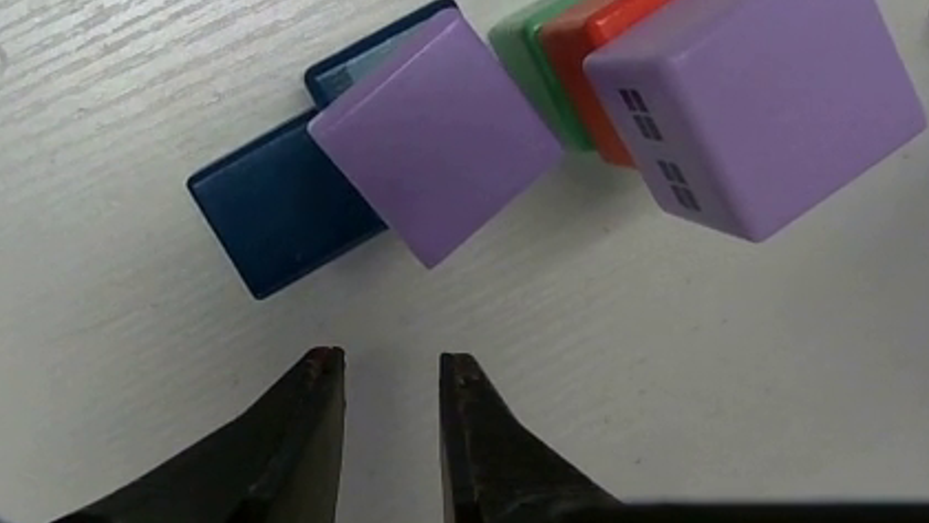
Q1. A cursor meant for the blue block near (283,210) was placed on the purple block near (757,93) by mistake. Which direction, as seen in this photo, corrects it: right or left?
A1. left

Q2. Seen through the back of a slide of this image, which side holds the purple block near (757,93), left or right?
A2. left

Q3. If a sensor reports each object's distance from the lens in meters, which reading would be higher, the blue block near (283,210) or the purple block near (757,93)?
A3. the blue block

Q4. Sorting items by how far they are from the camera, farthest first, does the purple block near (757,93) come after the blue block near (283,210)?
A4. yes

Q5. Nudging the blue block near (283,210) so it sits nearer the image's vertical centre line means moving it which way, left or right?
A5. right

